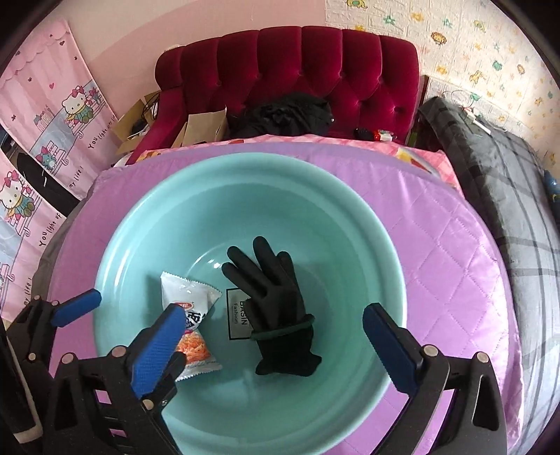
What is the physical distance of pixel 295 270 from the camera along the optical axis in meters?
0.231

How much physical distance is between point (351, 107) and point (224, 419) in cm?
105.1

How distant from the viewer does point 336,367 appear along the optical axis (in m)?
0.154

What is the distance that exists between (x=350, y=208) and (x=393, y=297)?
0.075 m

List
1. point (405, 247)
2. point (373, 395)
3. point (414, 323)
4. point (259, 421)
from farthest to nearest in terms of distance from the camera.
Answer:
point (405, 247), point (414, 323), point (259, 421), point (373, 395)

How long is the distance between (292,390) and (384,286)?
127mm

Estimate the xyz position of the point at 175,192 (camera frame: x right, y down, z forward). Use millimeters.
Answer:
(-105, -53, 203)

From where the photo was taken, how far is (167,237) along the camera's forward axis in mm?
218

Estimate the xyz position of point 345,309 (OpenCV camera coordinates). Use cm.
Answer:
(6.4, 6.1, 18.5)

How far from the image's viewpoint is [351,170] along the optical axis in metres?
0.288

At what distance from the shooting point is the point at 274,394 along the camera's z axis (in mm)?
170

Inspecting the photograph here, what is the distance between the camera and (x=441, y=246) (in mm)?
216

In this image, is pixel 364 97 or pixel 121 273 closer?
pixel 121 273

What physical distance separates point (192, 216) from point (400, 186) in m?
0.279

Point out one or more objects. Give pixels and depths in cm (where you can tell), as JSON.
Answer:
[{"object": "large teal basin", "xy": [382, 251], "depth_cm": 14.0}, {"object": "black glove", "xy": [277, 304], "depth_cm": 18.6}, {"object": "red tufted sofa", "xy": [297, 70], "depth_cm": 69.1}, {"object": "purple quilted cover", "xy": [455, 251], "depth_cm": 20.8}, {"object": "grey plaid blanket", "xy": [507, 216]}]

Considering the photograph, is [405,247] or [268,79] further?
[268,79]

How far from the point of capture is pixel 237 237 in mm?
247

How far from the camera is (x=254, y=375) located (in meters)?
0.193
